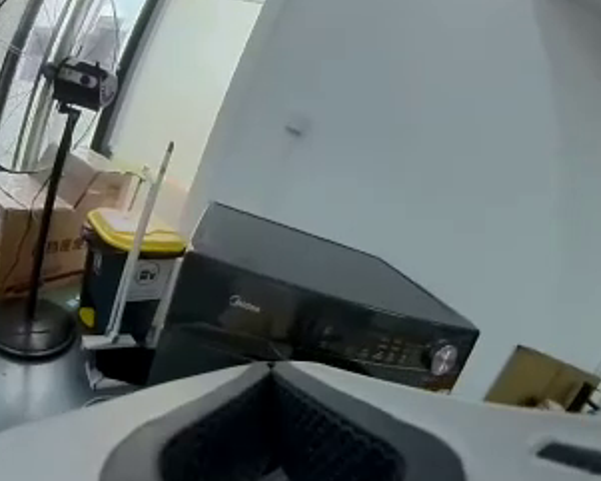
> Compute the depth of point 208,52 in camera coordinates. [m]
1.592 metres.
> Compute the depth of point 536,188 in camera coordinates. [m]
1.175 metres.
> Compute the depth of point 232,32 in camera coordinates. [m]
1.550 metres.
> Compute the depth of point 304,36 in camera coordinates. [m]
1.214 metres.
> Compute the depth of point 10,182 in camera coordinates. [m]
1.094 metres.
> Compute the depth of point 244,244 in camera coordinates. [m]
0.573 metres.
